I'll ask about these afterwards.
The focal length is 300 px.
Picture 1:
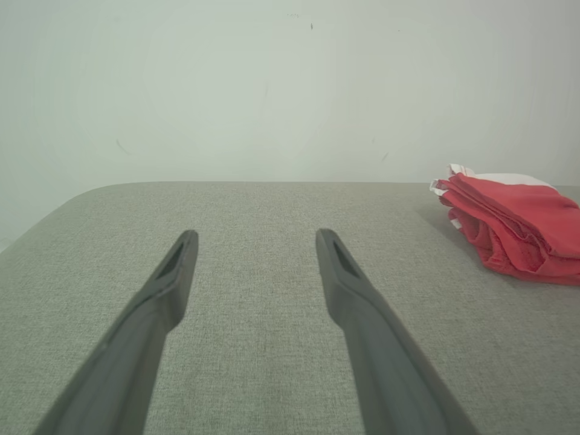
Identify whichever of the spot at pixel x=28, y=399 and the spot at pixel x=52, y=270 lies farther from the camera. The spot at pixel x=52, y=270.
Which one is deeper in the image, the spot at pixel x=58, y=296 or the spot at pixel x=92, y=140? The spot at pixel x=92, y=140.
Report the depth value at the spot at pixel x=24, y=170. Approx. 62.9 cm.
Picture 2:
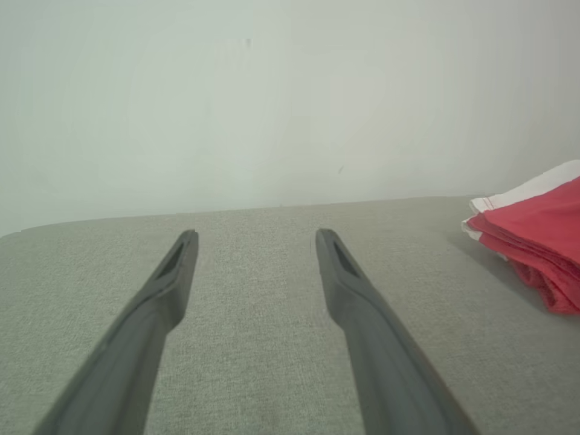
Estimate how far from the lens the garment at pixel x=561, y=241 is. Approx. 28.3 cm.
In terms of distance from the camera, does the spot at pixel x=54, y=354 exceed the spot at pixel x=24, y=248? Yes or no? No.
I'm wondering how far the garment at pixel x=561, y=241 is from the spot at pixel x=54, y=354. Approx. 44.8 cm.
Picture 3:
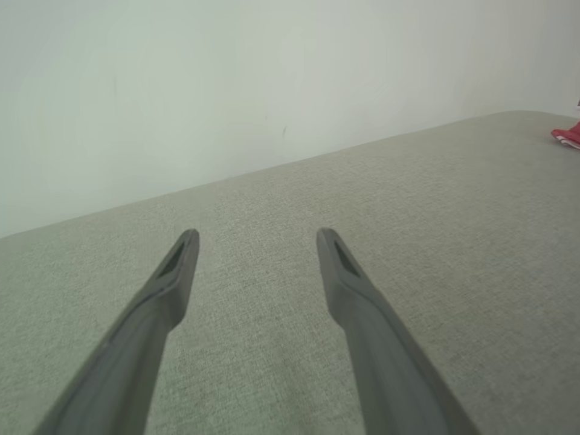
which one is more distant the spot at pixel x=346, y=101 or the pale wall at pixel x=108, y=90 The spot at pixel x=346, y=101.
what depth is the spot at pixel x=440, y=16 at Approx. 62.4 cm.
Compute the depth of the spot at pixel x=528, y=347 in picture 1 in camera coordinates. Approx. 24.2 cm.
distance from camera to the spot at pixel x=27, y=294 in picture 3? Approx. 21.9 cm.
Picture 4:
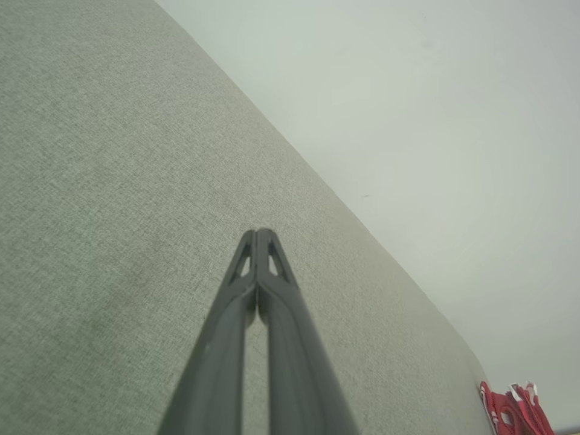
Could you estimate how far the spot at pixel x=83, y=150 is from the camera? Approx. 16.9 cm.
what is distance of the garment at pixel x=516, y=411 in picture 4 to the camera Approx. 45.9 cm.
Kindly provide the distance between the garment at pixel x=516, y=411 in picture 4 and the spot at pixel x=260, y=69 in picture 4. Approx. 72.8 cm.
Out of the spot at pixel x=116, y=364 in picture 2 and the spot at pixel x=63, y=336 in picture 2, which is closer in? The spot at pixel x=116, y=364 in picture 2.
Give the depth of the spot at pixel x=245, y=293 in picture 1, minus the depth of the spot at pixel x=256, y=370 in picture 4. 7.7 cm.
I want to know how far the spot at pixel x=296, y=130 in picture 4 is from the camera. Approx. 64.1 cm.
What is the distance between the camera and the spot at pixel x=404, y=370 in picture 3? Approx. 6.4 cm.
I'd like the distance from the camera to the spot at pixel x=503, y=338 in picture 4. Approx. 89.5 cm.
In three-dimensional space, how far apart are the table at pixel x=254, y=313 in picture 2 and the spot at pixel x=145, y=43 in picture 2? Approx. 49.7 cm.
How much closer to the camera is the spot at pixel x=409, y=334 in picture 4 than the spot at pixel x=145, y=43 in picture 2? 8.9 cm.
